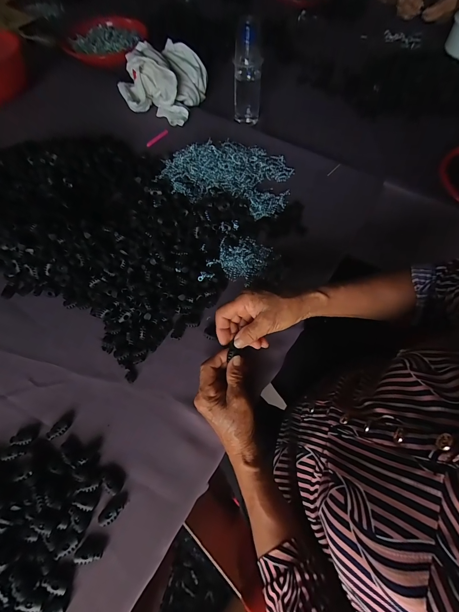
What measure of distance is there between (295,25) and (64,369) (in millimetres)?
1306

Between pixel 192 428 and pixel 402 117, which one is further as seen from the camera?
pixel 402 117

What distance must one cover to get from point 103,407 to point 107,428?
0.028m

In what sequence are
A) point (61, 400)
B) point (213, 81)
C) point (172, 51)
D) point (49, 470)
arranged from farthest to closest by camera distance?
point (213, 81) → point (172, 51) → point (61, 400) → point (49, 470)

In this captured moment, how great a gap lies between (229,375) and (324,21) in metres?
1.282

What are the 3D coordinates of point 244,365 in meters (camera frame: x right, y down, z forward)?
(0.019, 0.079, 0.378)

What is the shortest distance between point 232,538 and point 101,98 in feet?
3.558

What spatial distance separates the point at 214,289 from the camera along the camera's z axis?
1.503 ft

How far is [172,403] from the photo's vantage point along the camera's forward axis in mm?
387

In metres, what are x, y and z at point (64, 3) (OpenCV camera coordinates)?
(-0.632, -1.161, 1.086)

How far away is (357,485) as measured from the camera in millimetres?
218

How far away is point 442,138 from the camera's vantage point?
0.692 m

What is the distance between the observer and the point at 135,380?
1.310 feet

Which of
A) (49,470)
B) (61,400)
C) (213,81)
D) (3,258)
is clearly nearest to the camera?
(49,470)

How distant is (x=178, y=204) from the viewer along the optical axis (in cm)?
51.4

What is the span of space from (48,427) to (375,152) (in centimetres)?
89.0

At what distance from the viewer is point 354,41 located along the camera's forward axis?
0.919 m

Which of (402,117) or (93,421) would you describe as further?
(402,117)

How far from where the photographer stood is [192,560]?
0.704 metres

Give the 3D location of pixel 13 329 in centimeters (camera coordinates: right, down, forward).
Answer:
(-33.2, 3.6, 43.5)

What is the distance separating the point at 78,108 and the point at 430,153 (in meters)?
0.881

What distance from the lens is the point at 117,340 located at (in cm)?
40.6
